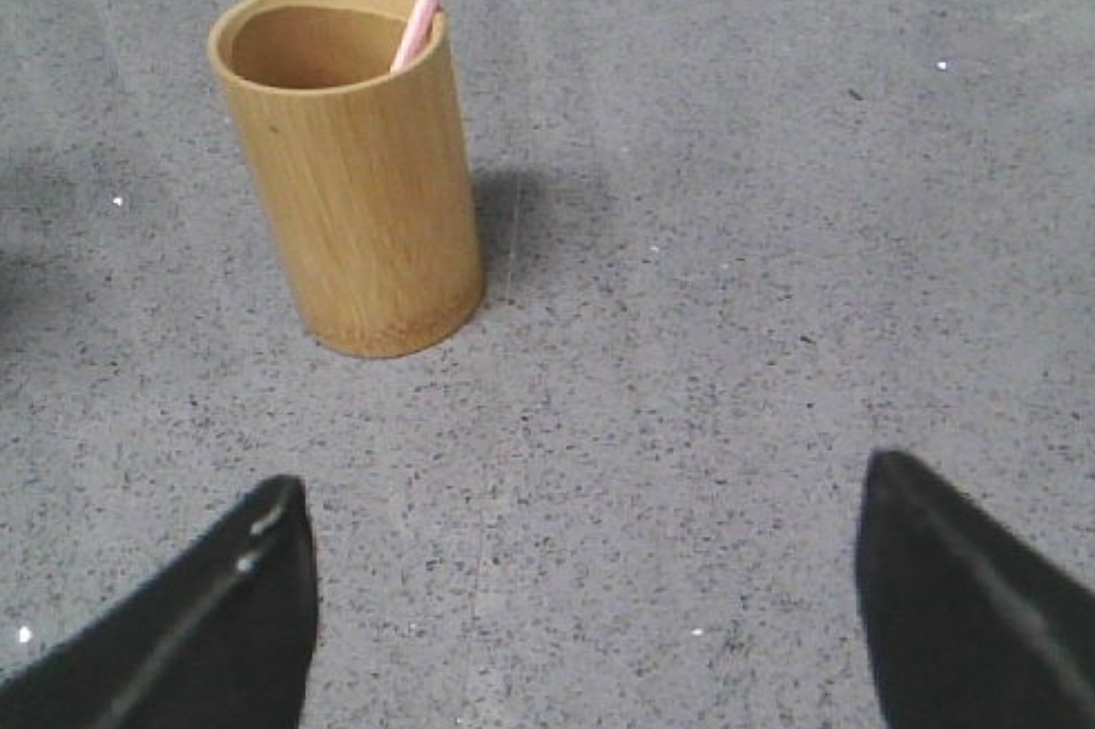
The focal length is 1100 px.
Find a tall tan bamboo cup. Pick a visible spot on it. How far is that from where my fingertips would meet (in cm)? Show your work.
Where the fingertips would meet: at (605, 547), depth: about 11.7 cm
Tall tan bamboo cup: at (353, 148), depth: about 36.6 cm
Ahead = object depth - fingertip depth = 36.6 - 11.7 = 24.9 cm
Right of the fingertips: about -7.7 cm
Down from the fingertips: about -6.5 cm
Straight-line distance = sqrt(ahead^2 + right^2 + down^2) = sqrt(24.9^2 + (-7.7)^2 + (-6.5)^2) = 26.9 cm
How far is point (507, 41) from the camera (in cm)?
61.3
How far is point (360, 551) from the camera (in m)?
0.376
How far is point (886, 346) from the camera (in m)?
0.434
